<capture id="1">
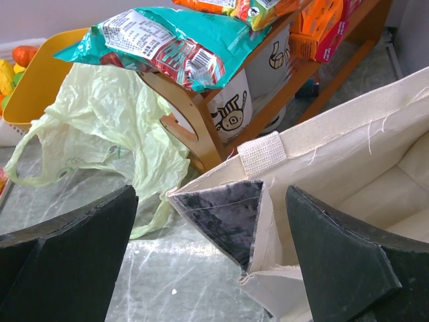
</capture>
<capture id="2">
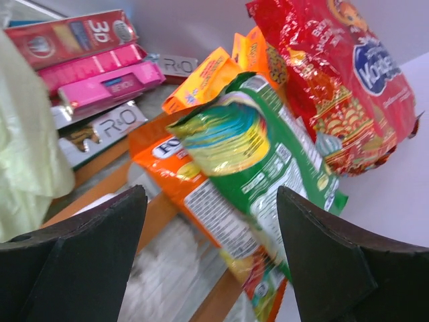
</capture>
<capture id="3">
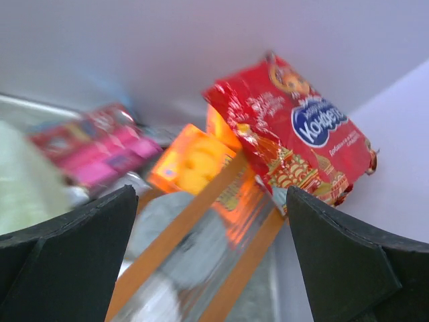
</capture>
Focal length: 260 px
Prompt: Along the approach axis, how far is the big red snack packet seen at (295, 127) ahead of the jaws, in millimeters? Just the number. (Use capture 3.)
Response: 160

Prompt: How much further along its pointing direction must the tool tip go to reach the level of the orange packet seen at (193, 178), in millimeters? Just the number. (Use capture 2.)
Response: 27

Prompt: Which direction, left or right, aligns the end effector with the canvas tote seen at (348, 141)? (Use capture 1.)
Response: right

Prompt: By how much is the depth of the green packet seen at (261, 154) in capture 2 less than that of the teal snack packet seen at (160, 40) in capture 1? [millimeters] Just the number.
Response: 58

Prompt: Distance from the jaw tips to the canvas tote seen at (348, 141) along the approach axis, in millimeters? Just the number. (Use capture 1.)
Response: 76

